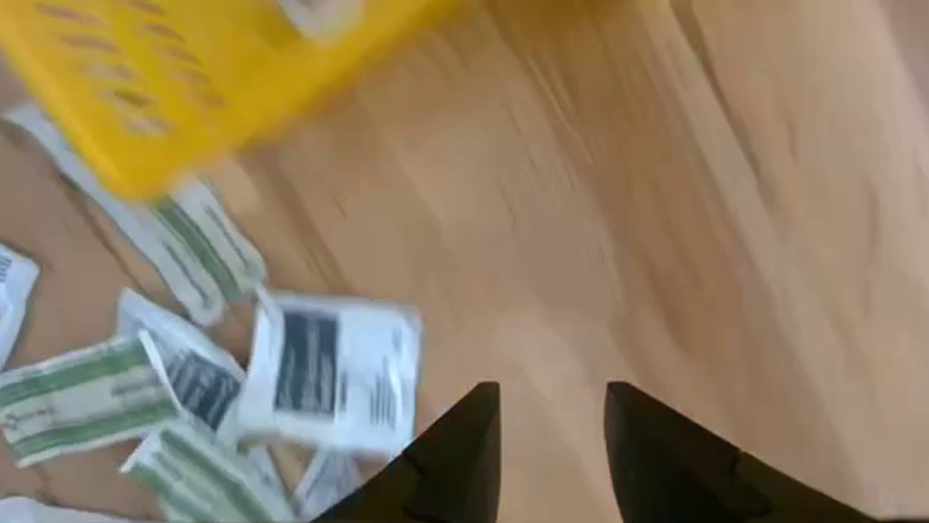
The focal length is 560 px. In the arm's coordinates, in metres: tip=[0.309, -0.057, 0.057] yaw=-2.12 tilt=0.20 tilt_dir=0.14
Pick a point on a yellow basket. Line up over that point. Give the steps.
Yellow basket: pixel (164, 77)
Going straight down, the gripper lands at: (570, 324)
Offset right in the image ~ -0.105 m
Offset up in the image ~ 0.070 m
Image right, in the arm's axes = (cos(yaw), sin(yaw)) = (cos(-2.12), sin(-2.12)) = (-0.522, -0.853)
Image up, in the arm's axes = (-sin(yaw), cos(yaw)) = (0.853, -0.522)
Move = offset right * image right + offset up * image up = -0.105 * (-0.522, -0.853) + 0.070 * (0.853, -0.522) = (0.115, 0.053) m
Goal = tip + move = (0.309, -0.057) + (0.115, 0.053) = (0.424, -0.004) m
Distance to move = sqrt(0.115**2 + 0.053**2) = 0.127 m
Lined up before moving (within 0.02 m)? 0.127 >= 0.02, so no
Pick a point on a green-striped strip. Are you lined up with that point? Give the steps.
Green-striped strip: pixel (118, 359)
Going straight down, the gripper lands at: (570, 324)
Offset right in the image ~ -0.152 m
Offset up in the image ~ -0.016 m
Image right, in the arm's axes = (cos(yaw), sin(yaw)) = (cos(-2.12), sin(-2.12)) = (-0.522, -0.853)
Image up, in the arm's axes = (-sin(yaw), cos(yaw)) = (0.853, -0.522)
Move = offset right * image right + offset up * image up = -0.152 * (-0.522, -0.853) + (-0.016) * (0.853, -0.522) = (0.066, 0.138) m
Goal = tip + move = (0.309, -0.057) + (0.066, 0.138) = (0.375, 0.081) m
Distance to move = sqrt(0.066**2 + 0.138**2) = 0.153 m
Lined up (within 0.02 m)? 0.153 >= 0.02, so no
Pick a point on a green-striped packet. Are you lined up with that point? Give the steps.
Green-striped packet: pixel (84, 400)
Going straight down, the gripper lands at: (570, 324)
Offset right in the image ~ -0.168 m
Offset up in the image ~ -0.031 m
Image right, in the arm's axes = (cos(yaw), sin(yaw)) = (cos(-2.12), sin(-2.12)) = (-0.522, -0.853)
Image up, in the arm's axes = (-sin(yaw), cos(yaw)) = (0.853, -0.522)
Move = offset right * image right + offset up * image up = -0.168 * (-0.522, -0.853) + (-0.031) * (0.853, -0.522) = (0.061, 0.159) m
Goal = tip + move = (0.309, -0.057) + (0.061, 0.159) = (0.370, 0.102) m
Distance to move = sqrt(0.061**2 + 0.159**2) = 0.170 m
Lined up (within 0.02 m)? 0.170 >= 0.02, so no
